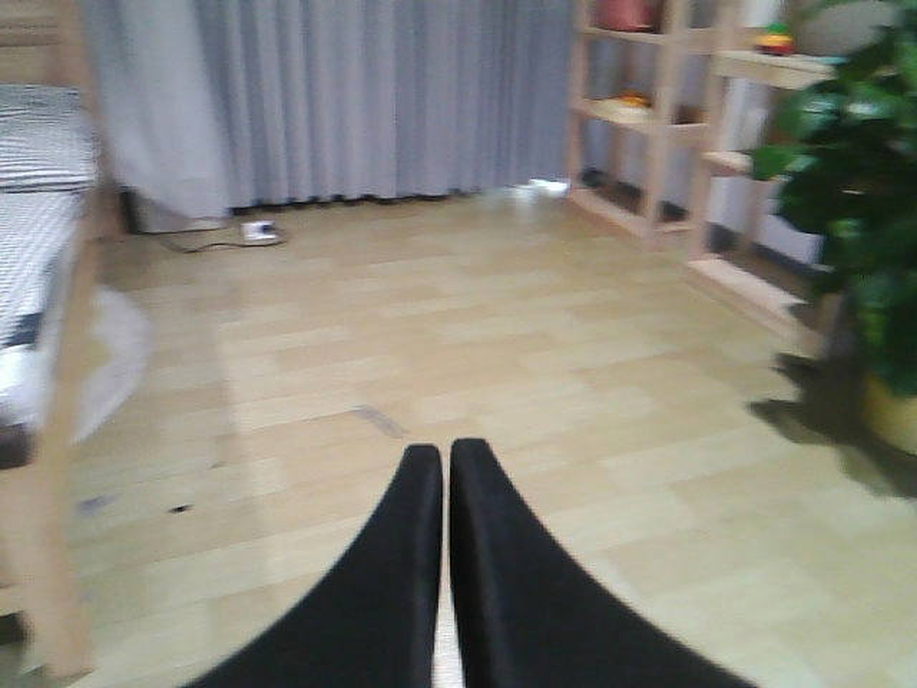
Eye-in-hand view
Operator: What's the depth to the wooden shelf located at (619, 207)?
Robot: 318.5 centimeters
